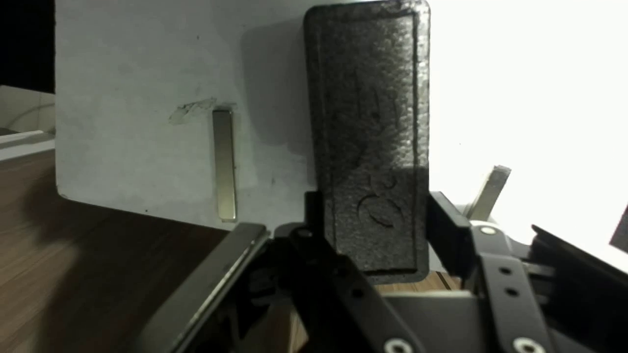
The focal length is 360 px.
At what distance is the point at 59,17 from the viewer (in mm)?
183

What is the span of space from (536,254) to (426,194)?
2.03 inches

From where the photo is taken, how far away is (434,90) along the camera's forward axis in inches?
6.91

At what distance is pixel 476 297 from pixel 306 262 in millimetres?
47

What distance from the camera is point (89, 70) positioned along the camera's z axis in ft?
0.62

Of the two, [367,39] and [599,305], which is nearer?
[599,305]

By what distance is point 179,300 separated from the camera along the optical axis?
90 millimetres

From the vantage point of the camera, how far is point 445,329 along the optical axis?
0.09 m

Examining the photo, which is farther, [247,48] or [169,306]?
[247,48]

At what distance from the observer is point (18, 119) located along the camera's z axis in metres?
1.09

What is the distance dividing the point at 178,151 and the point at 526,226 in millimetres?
187

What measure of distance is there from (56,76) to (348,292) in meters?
0.19

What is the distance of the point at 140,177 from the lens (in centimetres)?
19.8

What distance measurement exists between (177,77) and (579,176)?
0.21 meters

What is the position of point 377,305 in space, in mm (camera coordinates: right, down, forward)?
(15, 29, 83)

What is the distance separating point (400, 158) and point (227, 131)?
8.9cm

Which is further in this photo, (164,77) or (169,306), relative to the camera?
(164,77)

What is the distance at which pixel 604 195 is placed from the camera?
7.15 inches

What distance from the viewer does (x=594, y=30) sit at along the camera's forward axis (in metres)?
0.17

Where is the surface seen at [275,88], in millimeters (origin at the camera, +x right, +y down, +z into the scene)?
(-19, -45, 183)

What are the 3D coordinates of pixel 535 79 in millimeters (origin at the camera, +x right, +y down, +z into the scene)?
(106, -47, 172)
